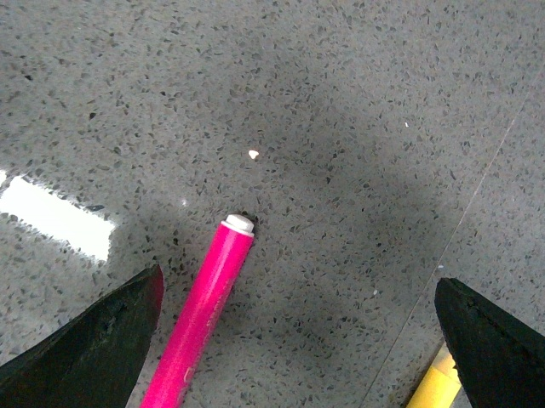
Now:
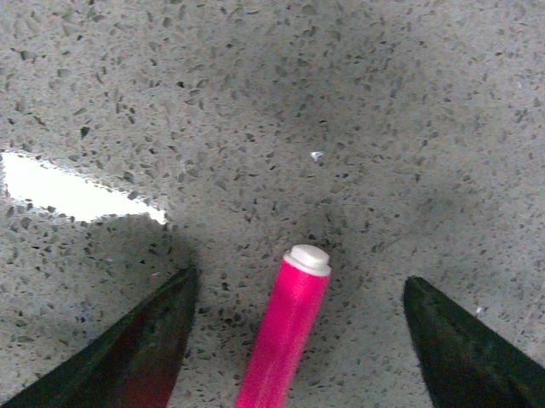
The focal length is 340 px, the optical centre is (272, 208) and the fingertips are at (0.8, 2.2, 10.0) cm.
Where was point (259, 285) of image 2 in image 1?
[201, 244]
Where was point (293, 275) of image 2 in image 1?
[226, 236]
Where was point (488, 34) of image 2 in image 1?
[382, 87]
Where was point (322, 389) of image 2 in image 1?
[243, 340]
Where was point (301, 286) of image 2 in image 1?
[231, 244]
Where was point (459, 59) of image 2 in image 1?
[361, 101]
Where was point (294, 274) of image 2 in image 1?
[227, 236]
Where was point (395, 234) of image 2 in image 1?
[309, 220]
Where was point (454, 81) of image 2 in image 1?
[357, 115]
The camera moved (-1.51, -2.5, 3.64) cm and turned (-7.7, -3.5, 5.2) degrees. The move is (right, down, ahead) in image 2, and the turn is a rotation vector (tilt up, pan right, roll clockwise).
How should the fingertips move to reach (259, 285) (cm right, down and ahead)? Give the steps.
Match in image 1: (201, 244)
Lens distortion: small
Without the rotation = (201, 244) rotated by (7.7, 3.5, -5.2) degrees = (224, 203)
Shift in y = 203 − 285 = -82 px
Pixels from centre = 203 − 208 = -5 px
Depth = (focal length × move down − pixels from centre × move ahead) / shift = (340 × (-2.5) − (-5) × 3.64) / (-82) = (-850 − (-18.2)) / (-82) = -831.8 / (-82) = 10.1 cm
Right of the camera = (x − centre x) × depth / focal length = (259 − 272) × 10.1 / 340 = -0.4 cm
Down from the camera = (y − centre y) × depth / focal length = (285 − 208) × 10.1 / 340 = 2.3 cm
Offset = (right, down, depth) − fingertips = (-0.4, 2.3, 10.1) − (0.8, 2.2, 10.0) = (-1.2, 0.1, 0.1) cm
Is that point where the fingertips would close? yes
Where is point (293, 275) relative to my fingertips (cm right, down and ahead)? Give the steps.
Match in image 1: (226, 236)
Lens distortion: small
Without the rotation = (226, 236) rotated by (7.7, 3.5, -5.2) degrees = (248, 193)
Shift in y = 193 − 275 = -82 px
Pixels from centre = 193 − 208 = -15 px
Depth = (focal length × move down − pixels from centre × move ahead) / shift = (340 × (-2.5) − (-15) × 3.64) / (-82) = (-850 − (-54.6)) / (-82) = -795.4 / (-82) = 9.7 cm
Right of the camera = (x − centre x) × depth / focal length = (293 − 272) × 9.7 / 340 = 0.6 cm
Down from the camera = (y − centre y) × depth / focal length = (275 − 208) × 9.7 / 340 = 1.9 cm
Offset = (right, down, depth) − fingertips = (0.6, 1.9, 9.7) − (0.8, 2.2, 10.0) = (-0.2, -0.3, -0.3) cm
Is that point where the fingertips would close? yes
